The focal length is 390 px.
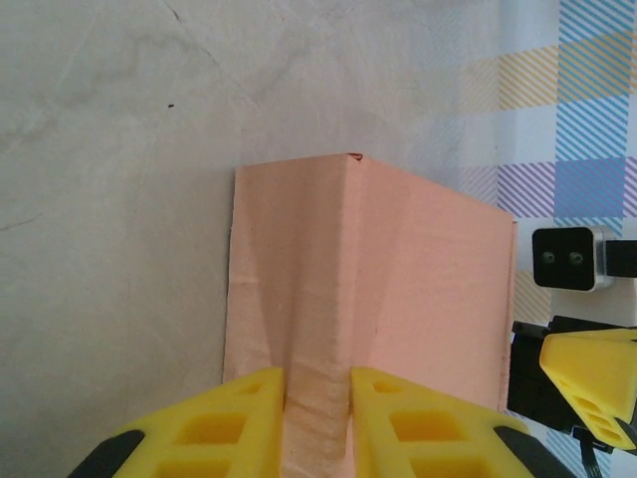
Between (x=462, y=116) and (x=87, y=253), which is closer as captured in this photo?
(x=87, y=253)

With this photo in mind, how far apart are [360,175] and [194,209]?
0.144ft

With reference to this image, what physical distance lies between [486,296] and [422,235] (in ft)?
0.27

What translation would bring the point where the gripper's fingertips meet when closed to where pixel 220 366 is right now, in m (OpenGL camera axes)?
(-0.027, -0.001, -0.019)

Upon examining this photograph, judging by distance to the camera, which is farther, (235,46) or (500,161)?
(500,161)

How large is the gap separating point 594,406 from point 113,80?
0.22 metres

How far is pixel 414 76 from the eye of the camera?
249 millimetres

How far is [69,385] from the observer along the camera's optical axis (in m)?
0.08

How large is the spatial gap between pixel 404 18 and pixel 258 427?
0.24 meters

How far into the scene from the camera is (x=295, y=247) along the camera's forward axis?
0.325 feet

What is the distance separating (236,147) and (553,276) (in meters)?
0.24

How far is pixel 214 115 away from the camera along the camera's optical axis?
0.352 feet

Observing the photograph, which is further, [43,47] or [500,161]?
[500,161]

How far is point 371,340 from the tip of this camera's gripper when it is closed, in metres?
0.02

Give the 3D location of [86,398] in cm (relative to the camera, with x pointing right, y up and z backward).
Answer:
(-4.7, -3.3, -8.0)

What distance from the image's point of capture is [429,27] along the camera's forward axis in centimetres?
27.3

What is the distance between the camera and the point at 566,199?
59.3cm

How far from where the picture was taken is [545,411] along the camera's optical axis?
0.23 m

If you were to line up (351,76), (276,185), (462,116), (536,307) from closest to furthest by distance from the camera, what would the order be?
(276,185), (351,76), (462,116), (536,307)

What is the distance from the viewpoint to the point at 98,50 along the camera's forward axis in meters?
0.08

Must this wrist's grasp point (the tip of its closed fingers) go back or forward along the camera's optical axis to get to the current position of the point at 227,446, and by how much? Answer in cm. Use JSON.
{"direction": "back", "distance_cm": 3.4}

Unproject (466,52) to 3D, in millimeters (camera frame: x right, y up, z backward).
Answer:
(149, 183, -377)

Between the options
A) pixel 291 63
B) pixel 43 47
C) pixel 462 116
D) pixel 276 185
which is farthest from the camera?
pixel 462 116

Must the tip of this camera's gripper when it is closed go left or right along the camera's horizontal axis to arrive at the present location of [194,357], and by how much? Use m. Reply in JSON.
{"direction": "left", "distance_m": 0.032}

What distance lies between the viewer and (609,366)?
0.17m

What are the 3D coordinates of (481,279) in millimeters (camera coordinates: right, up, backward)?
(79, -18, -182)

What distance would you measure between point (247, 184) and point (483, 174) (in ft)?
1.44
